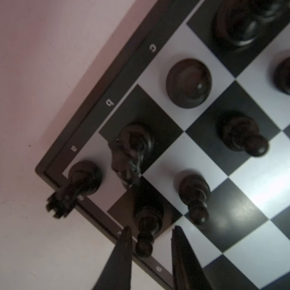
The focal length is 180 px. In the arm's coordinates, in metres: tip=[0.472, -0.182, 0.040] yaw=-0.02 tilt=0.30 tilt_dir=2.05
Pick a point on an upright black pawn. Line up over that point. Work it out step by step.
Upright black pawn: pixel (148, 217)
Going straight down, the gripper lands at: (148, 240)
Offset right in the image ≈ 0.000 m
Offset up in the image ≈ 0.011 m
Image right, in the arm's axes = (cos(yaw), sin(yaw)) = (cos(-0.02), sin(-0.02)) = (1.000, -0.020)
Image up, in the arm's axes = (-sin(yaw), cos(yaw)) = (0.020, 1.000)
Move = offset right × image right + offset up × image up = 0.000 × (1.000, -0.020) + 0.011 × (0.020, 1.000) = (0.000, 0.011) m
New position = tip + move = (0.472, -0.182) + (0.000, 0.011) = (0.472, -0.171) m
Length of the move = √(0.000² + 0.011²) = 0.011 m
Lined up before moving (within 0.02 m)? 0.011 < 0.02, so yes
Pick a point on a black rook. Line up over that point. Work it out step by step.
Black rook: pixel (83, 177)
Going straight down, the gripper lands at: (148, 240)
Offset right in the image ≈ -0.033 m
Offset up in the image ≈ 0.031 m
Image right, in the arm's axes = (cos(yaw), sin(yaw)) = (cos(-0.02), sin(-0.02)) = (1.000, -0.020)
Image up, in the arm's axes = (-sin(yaw), cos(yaw)) = (0.020, 1.000)
Move = offset right × image right + offset up × image up = -0.033 × (1.000, -0.020) + 0.031 × (0.020, 1.000) = (-0.032, 0.032) m
New position = tip + move = (0.472, -0.182) + (-0.032, 0.032) = (0.440, -0.150) m
Length of the move = √((-0.032)² + 0.032²) = 0.045 m
Lined up before moving (within 0.02 m)? 0.045 ≥ 0.02, so no
